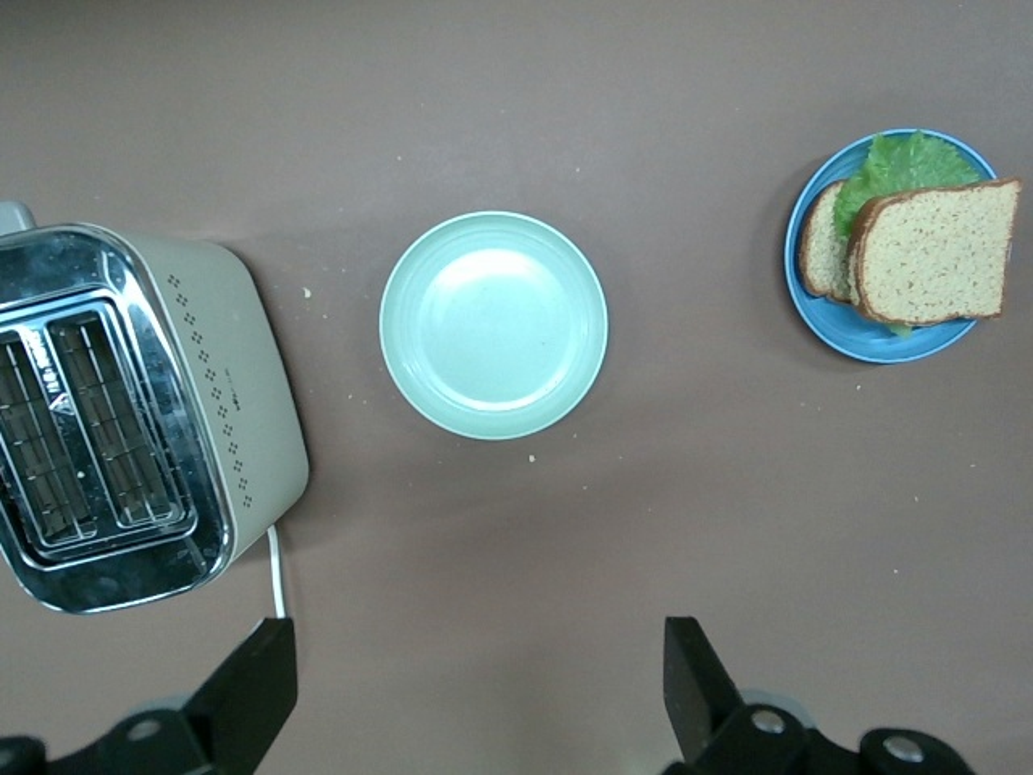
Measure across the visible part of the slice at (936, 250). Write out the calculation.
True size ~ 11.0 cm
Opposite edges: (929, 190), (945, 319)
Size in pixels = sqrt((945 - 929)**2 + (319 - 190)**2) = 130 px
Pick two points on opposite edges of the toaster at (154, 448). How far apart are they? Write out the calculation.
True size ~ 24.2 cm
Opposite edges: (154, 236), (154, 599)
Size in pixels = 599 - 236 = 363 px
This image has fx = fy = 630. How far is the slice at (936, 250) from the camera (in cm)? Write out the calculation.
Distance = focal length * true size / size in pixels = 630 * 11.0 / 130 = 53.3 cm
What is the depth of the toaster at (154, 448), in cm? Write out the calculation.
Distance = focal length * true size / size in pixels = 630 * 24.2 / 363 = 42.0 cm
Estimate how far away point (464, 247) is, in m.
0.544
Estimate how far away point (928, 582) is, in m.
0.615
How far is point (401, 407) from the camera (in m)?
0.579
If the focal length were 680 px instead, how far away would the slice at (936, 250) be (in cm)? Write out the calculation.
Distance = focal length * true size / size in pixels = 680 * 11.0 / 130 = 57.5 cm
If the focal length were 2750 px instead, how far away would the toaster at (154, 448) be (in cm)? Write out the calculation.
Distance = focal length * true size / size in pixels = 2750 * 24.2 / 363 = 183.3 cm
